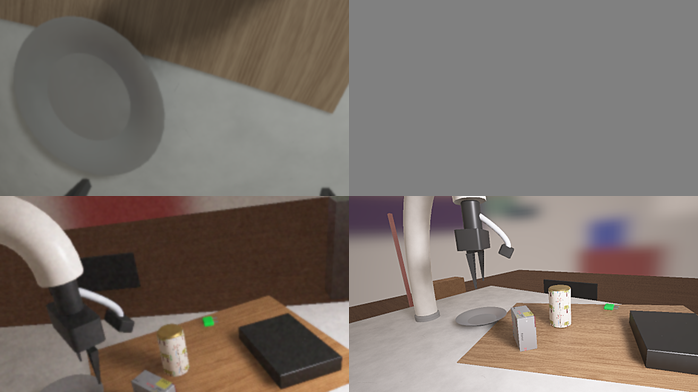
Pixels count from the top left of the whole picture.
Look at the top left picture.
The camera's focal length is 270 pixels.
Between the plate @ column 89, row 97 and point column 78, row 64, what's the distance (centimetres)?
3.6
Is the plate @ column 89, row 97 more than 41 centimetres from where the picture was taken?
no
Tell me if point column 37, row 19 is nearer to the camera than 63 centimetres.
yes
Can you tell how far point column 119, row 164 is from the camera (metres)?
0.296
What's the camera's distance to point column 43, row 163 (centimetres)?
35.4
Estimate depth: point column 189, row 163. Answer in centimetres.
29.8
